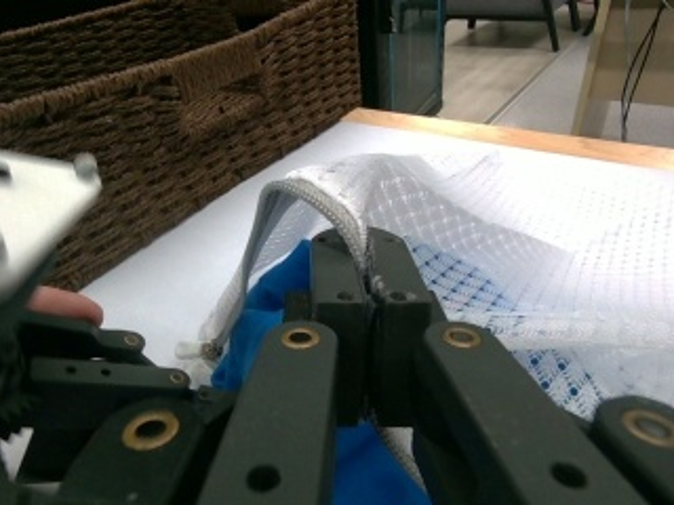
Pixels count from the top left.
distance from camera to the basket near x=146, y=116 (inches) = 11.6
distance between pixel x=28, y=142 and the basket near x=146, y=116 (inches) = 2.9
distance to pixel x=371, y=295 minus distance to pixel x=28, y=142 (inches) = -6.2
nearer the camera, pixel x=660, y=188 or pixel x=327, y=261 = pixel x=327, y=261
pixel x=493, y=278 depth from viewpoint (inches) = 9.8
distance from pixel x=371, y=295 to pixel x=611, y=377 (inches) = 6.6
